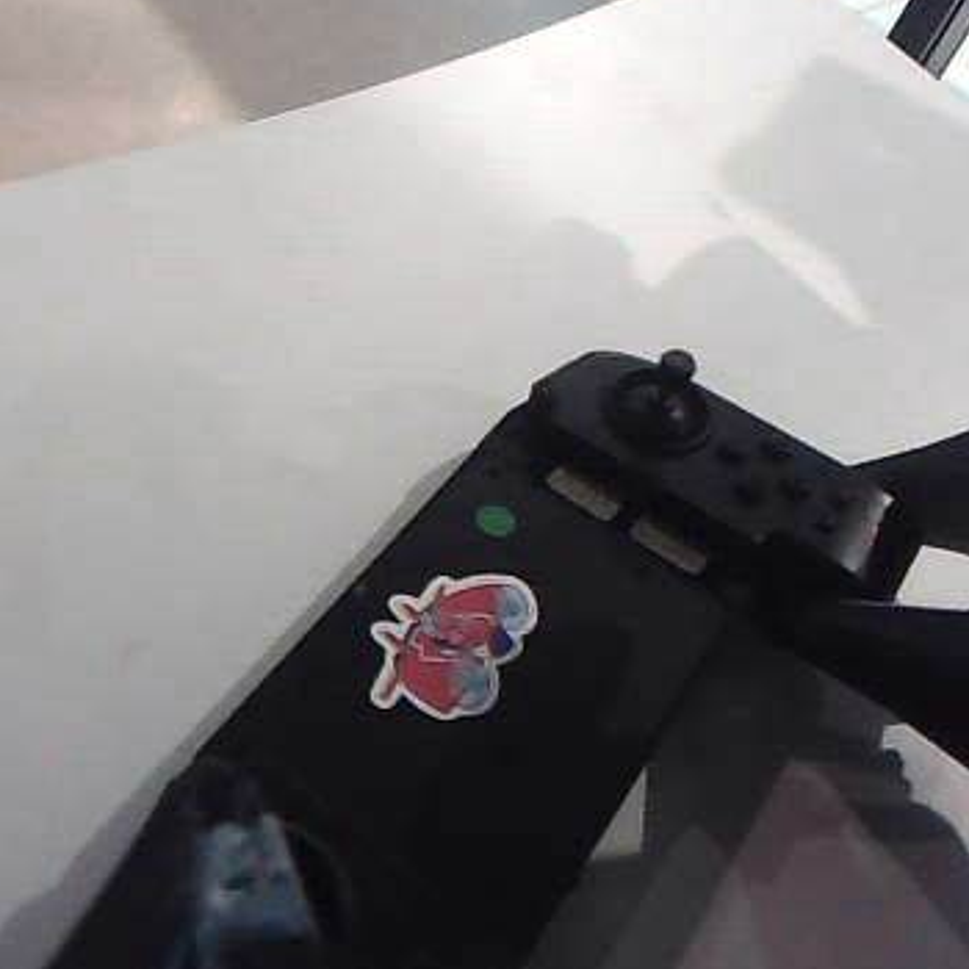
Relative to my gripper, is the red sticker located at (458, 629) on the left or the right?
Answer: Right.
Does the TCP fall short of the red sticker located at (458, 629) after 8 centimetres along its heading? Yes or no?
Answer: Yes.
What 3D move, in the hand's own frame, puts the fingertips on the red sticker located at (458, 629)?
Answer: Right: 3.8 centimetres, down: 13.3 centimetres and forward: 16.6 centimetres.
